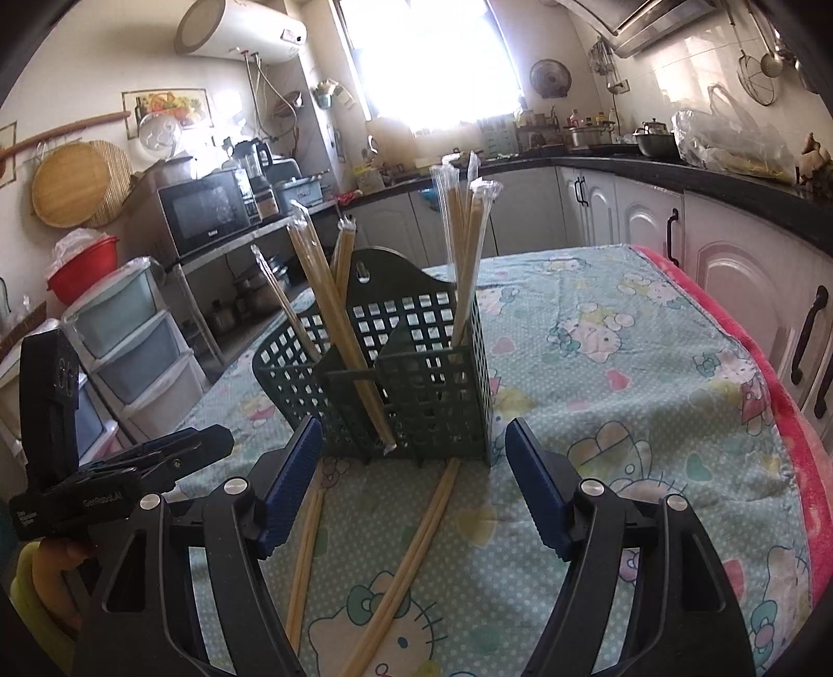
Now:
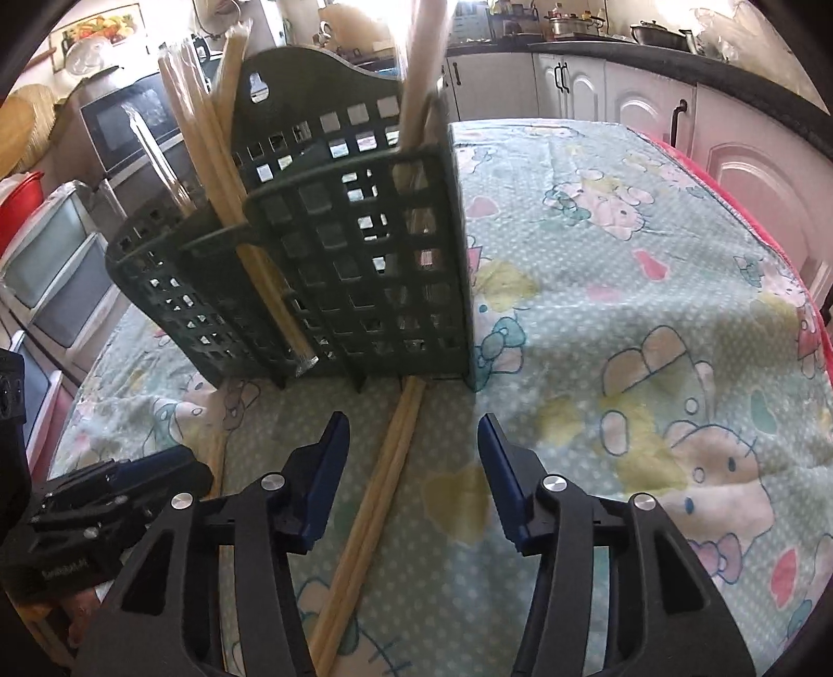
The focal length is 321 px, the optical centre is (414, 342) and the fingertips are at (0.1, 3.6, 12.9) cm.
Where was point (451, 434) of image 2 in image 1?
[475, 490]
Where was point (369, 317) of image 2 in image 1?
[431, 422]
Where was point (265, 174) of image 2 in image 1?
[364, 327]
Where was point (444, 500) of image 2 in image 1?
[469, 523]
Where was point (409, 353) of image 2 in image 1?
[452, 443]
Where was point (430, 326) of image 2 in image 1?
[465, 428]
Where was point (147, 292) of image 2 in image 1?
[281, 392]
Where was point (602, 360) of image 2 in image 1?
[567, 446]
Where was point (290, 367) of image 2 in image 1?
[376, 450]
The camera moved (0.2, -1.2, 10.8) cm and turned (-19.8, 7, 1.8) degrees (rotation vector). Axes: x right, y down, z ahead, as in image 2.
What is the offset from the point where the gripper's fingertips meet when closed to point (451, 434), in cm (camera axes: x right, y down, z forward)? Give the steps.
Same point in image 1: (475, 490)
Lens distortion: too large to triangulate
Estimated depth ≈ 13.3 cm
Right of the camera = (x - centre x) · depth / focal length = (451 - 414) · 13.3 / 321 = 1.5 cm
Down from the camera = (y - centre y) · depth / focal length = (434 - 342) · 13.3 / 321 = 3.8 cm
From the fingertips = (right, down, depth) - fingertips = (1.5, 3.8, 13.3) - (0.1, 3.6, 12.9) = (1.4, 0.2, 0.4) cm
Between the fingers? yes
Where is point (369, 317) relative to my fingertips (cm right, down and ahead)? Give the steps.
Same point in image 1: (431, 422)
Lens distortion: small
With the camera's turn undone = (431, 422) rotated by (19.8, -7, -1.8) degrees = (392, 309)
Disparity in x = 392 - 369 = 23 px
Pixels from centre = 392 - 414 = -22 px
Depth = (focal length · move right - pixels from centre · move ahead) / disparity = (321 · 0.2 - (-22) · 10.8) / 23 = (64.2 - (-237.6)) / 23 = 301.8 / 23 = 13.1 cm
Right of the camera = (x - centre x) · depth / focal length = (369 - 414) · 13.1 / 321 = -1.8 cm
Down from the camera = (y - centre y) · depth / focal length = (317 - 342) · 13.1 / 321 = -1.0 cm
From the fingertips = (right, down, depth) - fingertips = (-1.8, -1.0, 13.1) - (0.1, 3.6, 12.9) = (-1.9, -4.6, 0.2) cm
Between the fingers? no
